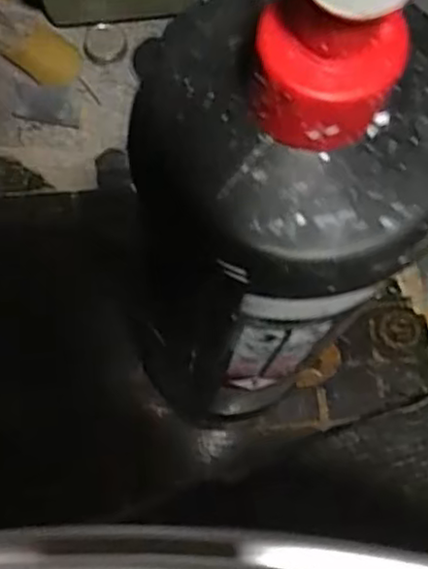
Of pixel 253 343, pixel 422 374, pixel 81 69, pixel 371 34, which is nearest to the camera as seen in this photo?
pixel 371 34

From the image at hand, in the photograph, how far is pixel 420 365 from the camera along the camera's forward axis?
0.39 metres

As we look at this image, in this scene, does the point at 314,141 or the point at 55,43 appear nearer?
the point at 314,141

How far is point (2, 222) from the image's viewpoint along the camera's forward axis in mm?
402

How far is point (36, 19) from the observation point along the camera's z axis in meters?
0.65

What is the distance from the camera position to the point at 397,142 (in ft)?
0.53

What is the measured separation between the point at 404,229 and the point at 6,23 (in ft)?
1.92

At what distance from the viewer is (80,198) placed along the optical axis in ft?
1.35

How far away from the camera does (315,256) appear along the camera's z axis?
158mm

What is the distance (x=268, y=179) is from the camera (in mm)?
157

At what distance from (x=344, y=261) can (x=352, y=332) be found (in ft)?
0.80

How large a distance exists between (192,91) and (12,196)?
270mm

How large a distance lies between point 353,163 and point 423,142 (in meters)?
0.02

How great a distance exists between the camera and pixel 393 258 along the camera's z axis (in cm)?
16.2

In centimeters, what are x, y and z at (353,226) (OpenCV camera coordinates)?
(3.0, -1.2, 15.8)

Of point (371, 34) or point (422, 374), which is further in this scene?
point (422, 374)

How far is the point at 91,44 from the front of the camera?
2.072 feet

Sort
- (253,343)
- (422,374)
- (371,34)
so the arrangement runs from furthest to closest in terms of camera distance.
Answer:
(422,374)
(253,343)
(371,34)

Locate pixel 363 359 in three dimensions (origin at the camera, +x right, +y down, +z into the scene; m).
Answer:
(0.081, 0.041, 0.392)

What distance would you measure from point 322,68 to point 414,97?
34mm

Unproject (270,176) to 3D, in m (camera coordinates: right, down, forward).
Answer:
(0.012, -0.023, 0.157)

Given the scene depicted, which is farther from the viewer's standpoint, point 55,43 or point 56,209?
point 55,43

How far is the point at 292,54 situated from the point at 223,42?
30 millimetres
